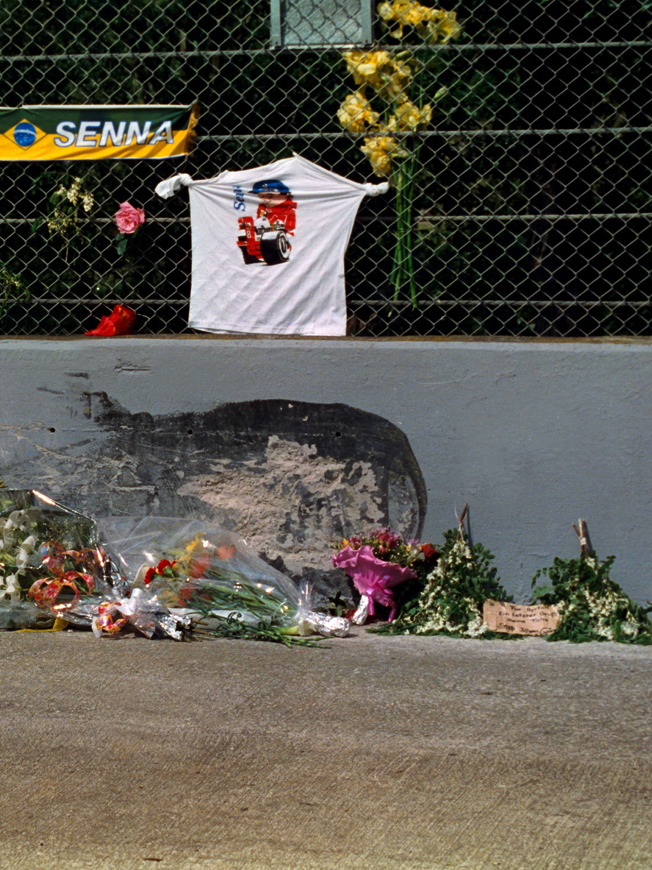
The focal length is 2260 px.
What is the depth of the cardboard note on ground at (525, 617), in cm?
962.5
